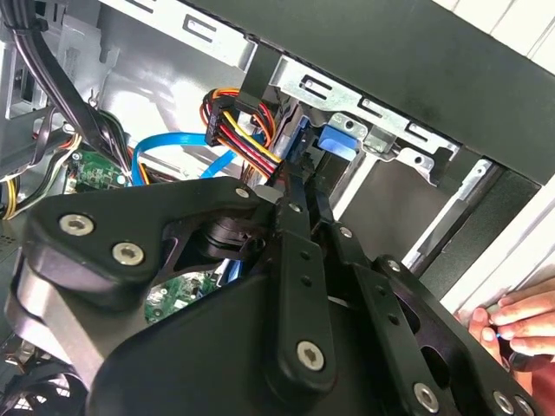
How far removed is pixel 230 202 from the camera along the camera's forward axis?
0.107 metres

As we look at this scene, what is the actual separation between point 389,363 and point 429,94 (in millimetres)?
99

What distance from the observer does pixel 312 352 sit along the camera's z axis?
0.066 m

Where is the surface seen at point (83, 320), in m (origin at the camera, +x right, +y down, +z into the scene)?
(-0.037, 0.022, 0.066)

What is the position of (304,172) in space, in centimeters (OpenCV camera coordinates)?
(1.3, -1.5, 15.9)

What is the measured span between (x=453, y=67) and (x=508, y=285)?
0.365m

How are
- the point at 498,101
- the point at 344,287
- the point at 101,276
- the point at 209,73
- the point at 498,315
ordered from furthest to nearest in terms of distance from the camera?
the point at 498,315
the point at 209,73
the point at 498,101
the point at 344,287
the point at 101,276

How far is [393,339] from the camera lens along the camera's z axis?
7.9 cm

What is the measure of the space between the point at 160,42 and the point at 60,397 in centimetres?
34.6

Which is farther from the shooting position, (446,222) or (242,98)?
(446,222)

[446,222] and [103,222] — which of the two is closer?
[103,222]

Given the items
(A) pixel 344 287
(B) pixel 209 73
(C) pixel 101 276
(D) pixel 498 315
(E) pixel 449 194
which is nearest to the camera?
(C) pixel 101 276

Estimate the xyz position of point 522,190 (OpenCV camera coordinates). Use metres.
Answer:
(0.104, -0.006, 0.144)

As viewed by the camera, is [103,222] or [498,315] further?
[498,315]

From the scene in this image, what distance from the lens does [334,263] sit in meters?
0.116

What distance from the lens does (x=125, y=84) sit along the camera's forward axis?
0.294 meters

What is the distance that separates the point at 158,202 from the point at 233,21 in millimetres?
70

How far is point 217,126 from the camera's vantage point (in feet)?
0.534

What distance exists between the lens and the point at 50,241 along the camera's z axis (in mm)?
65

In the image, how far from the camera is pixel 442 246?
0.159 m

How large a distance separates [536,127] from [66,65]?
26.8 cm

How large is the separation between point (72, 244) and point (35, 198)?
1.020 feet

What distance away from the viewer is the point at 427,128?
13.8 centimetres
